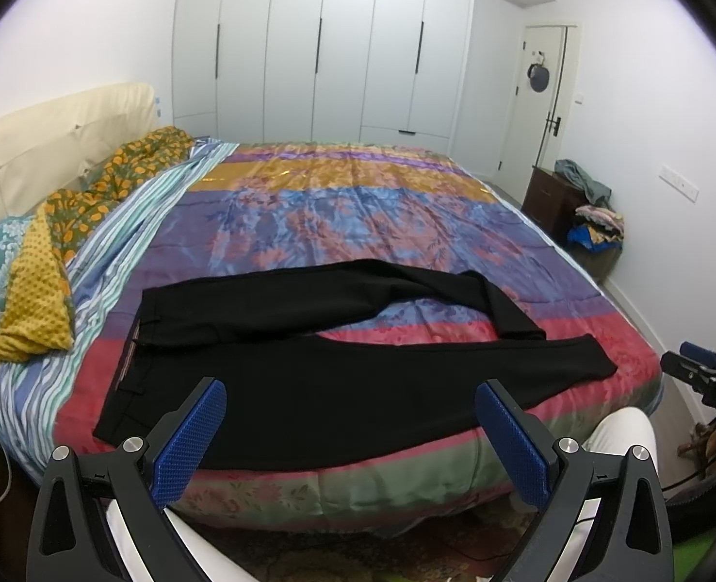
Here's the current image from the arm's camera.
### What is the depth value of the spot at x=504, y=213?
[1] 1029 mm
[2] 2002 mm
[1] 1029 mm

### which one is more distant the spot at x=252, y=369 or the spot at x=257, y=259
[1] the spot at x=252, y=369
[2] the spot at x=257, y=259
[2] the spot at x=257, y=259

### which is nearer, the spot at x=114, y=195 or the spot at x=538, y=440
[1] the spot at x=114, y=195
[2] the spot at x=538, y=440
[2] the spot at x=538, y=440

### Depth to the spot at x=408, y=210, please.
[1] 427 mm
[2] 1962 mm
[3] 915 mm
[4] 199 mm
[3] 915 mm

### What's the camera depth reading for the spot at x=379, y=405?
[1] 682 mm
[2] 1214 mm
[3] 383 mm
[3] 383 mm

### Please compute the straight-line distance between the spot at x=114, y=195 and the spot at x=379, y=405.
[1] 1749 mm
[2] 2780 mm
[3] 1101 mm
[3] 1101 mm

